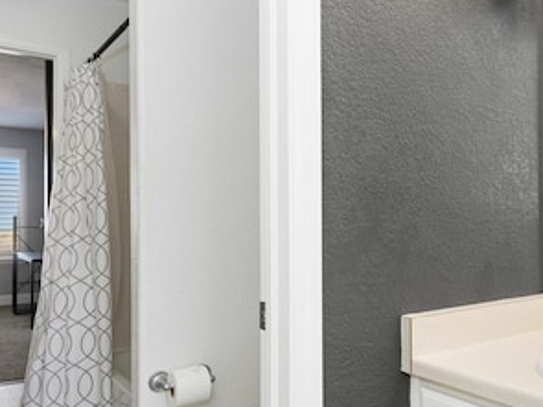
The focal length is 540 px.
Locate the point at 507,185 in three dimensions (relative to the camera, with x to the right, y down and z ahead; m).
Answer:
(0.61, -0.05, 1.29)

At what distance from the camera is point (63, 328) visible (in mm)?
2723

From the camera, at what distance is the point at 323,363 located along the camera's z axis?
1.05m

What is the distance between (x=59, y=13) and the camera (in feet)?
12.7

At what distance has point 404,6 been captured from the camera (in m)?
1.17

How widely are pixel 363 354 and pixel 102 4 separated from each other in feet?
11.6

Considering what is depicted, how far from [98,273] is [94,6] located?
204 cm

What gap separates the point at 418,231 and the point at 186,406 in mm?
1150

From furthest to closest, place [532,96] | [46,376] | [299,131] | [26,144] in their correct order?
[26,144], [46,376], [532,96], [299,131]

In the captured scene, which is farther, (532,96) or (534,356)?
(532,96)

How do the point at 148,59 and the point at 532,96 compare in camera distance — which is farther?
the point at 148,59

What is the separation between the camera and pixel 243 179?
2.09 meters

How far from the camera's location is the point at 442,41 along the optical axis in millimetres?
1212

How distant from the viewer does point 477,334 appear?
3.89 ft

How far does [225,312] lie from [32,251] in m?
6.80

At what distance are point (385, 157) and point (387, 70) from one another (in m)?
0.19

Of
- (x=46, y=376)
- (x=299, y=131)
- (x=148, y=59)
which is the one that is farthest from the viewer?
(x=46, y=376)

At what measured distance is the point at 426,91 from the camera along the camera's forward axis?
118 cm

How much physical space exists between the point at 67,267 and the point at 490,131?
7.05ft

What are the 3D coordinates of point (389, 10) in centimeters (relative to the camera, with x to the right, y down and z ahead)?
(26, -42, 115)

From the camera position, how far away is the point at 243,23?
2.11 m

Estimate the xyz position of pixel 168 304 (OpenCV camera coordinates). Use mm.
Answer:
(-329, 348, 1943)

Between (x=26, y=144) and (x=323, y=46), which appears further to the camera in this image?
(x=26, y=144)
